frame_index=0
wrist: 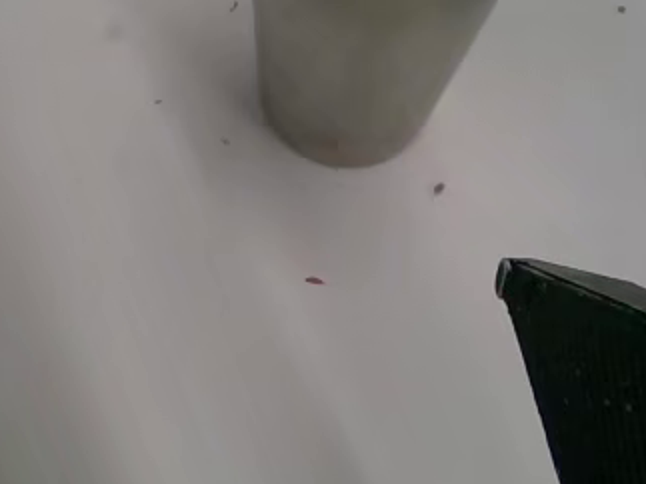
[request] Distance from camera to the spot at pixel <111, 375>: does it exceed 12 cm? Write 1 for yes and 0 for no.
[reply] 1
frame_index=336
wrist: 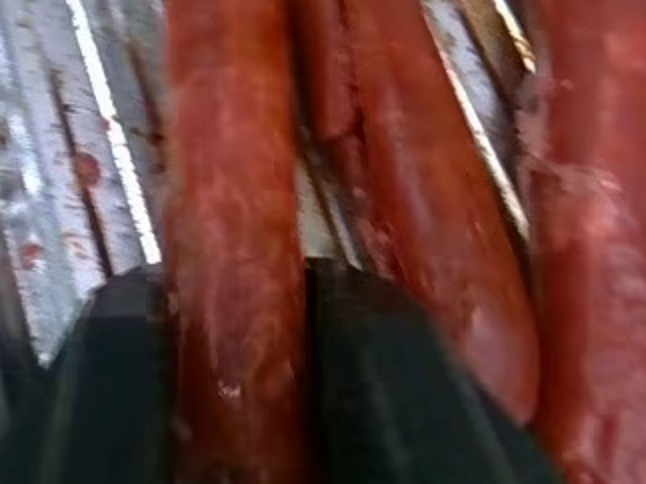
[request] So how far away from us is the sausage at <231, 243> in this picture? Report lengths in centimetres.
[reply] About 8.8 cm
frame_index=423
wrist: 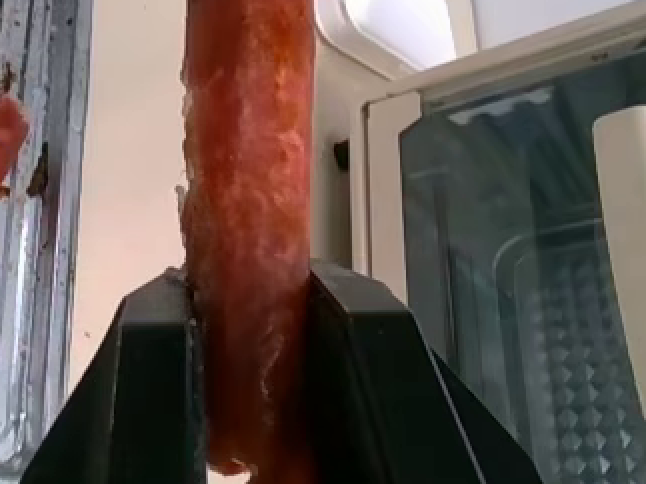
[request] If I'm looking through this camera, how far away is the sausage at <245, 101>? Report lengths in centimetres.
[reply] About 9.1 cm
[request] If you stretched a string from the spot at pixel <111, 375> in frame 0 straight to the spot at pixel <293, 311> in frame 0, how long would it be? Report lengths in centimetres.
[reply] About 4.9 cm
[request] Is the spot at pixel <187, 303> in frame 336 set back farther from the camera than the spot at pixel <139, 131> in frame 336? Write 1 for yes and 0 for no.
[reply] 0
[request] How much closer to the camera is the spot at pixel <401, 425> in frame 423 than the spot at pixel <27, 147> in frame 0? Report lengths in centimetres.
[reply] 15.0 cm
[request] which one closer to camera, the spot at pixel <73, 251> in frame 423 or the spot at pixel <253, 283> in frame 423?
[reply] The spot at pixel <253, 283> in frame 423
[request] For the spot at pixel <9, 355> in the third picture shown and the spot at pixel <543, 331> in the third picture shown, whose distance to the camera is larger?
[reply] The spot at pixel <543, 331> in the third picture shown
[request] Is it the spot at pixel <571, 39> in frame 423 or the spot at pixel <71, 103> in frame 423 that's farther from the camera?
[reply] The spot at pixel <571, 39> in frame 423
